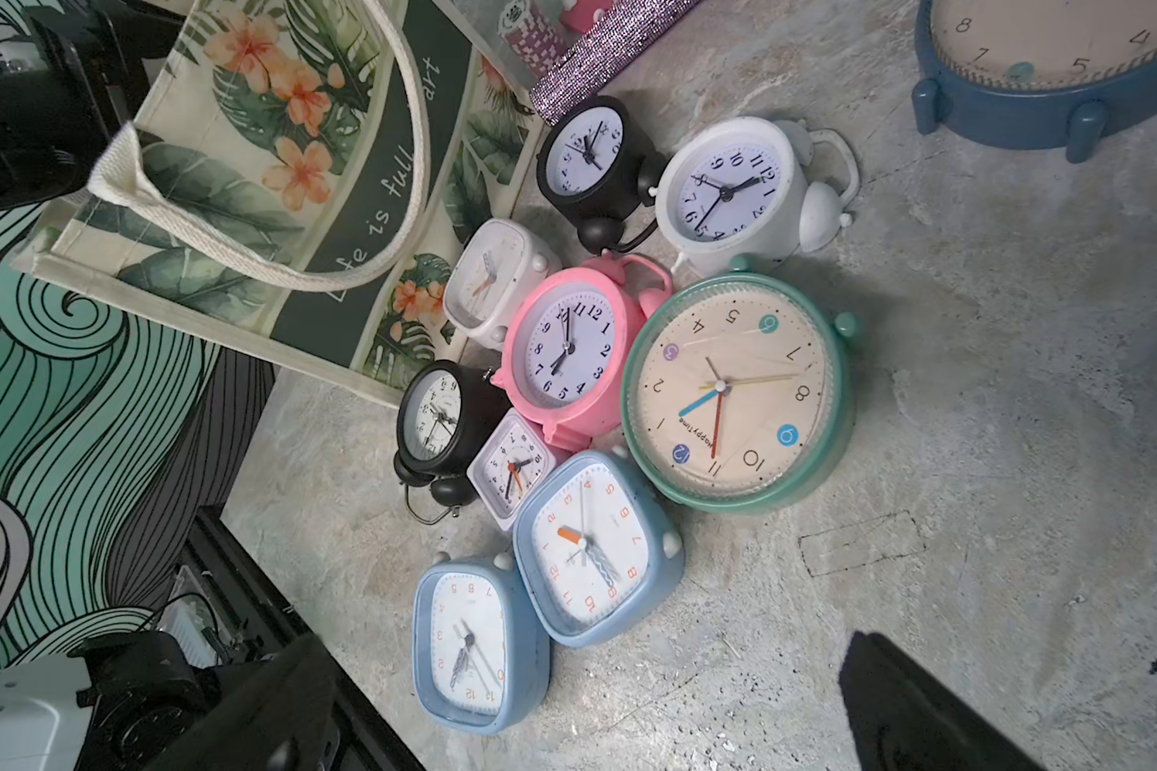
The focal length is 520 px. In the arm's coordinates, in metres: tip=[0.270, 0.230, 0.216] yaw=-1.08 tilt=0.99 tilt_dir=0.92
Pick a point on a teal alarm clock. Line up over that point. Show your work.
Teal alarm clock: at (736, 394)
Spot straight below the gripper: (809, 627)
Gap right in the image ≈ -0.015 m
Gap up in the image ≈ 0.110 m
Image right, in the arm's axes = (cos(yaw), sin(yaw)) = (cos(-1.08), sin(-1.08)) = (0.471, -0.882)
Image up, in the arm's axes = (-sin(yaw), cos(yaw)) = (0.882, 0.471)
Move = gap right × image right + gap up × image up = -0.015 × (0.471, -0.882) + 0.110 × (0.882, 0.471) = (0.090, 0.065) m
New position = tip + move = (0.270, 0.230) + (0.090, 0.065) = (0.360, 0.295) m
Distance to move = √(0.090² + 0.065²) = 0.111 m
Lined up before the move (within 0.02 m)? 0.111 ≥ 0.02, so no
